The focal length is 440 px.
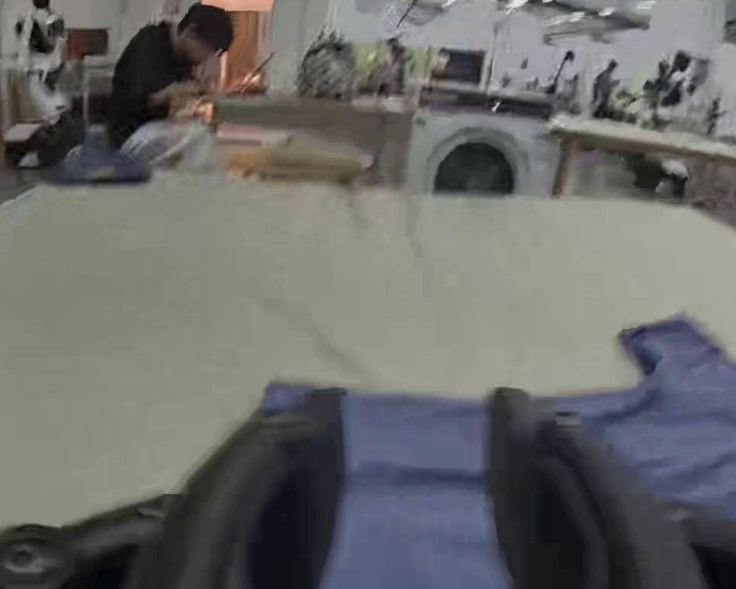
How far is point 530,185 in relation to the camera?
1.715m

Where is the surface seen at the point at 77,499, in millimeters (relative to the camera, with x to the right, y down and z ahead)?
(-247, 187, 303)

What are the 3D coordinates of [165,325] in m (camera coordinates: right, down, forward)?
(-0.257, 0.048, 0.526)

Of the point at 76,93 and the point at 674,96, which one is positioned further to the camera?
the point at 76,93

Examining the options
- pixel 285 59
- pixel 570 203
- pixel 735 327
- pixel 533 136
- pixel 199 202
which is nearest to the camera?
pixel 735 327

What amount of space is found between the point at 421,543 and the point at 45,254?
2.293 feet

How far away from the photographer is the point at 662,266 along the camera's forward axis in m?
0.798

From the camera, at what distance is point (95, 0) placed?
411.4cm

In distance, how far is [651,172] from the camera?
12.413 ft

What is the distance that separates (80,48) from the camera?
12.810 ft

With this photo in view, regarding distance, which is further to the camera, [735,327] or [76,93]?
[76,93]

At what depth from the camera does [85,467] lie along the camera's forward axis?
0.332 meters

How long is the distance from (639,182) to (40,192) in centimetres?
483.1

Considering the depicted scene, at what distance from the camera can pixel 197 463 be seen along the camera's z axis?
36.6 centimetres

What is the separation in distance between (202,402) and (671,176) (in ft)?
15.871

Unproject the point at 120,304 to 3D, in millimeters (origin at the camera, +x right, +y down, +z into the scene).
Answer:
(-336, 28, 544)

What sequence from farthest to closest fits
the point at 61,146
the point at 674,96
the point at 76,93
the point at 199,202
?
the point at 76,93 > the point at 674,96 > the point at 61,146 > the point at 199,202

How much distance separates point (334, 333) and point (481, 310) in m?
0.225

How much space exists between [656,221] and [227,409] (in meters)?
1.206

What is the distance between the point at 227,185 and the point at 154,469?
2.781ft

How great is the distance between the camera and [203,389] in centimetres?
44.5

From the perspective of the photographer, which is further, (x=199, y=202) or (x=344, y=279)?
(x=199, y=202)

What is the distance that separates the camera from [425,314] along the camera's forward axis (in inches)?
24.36
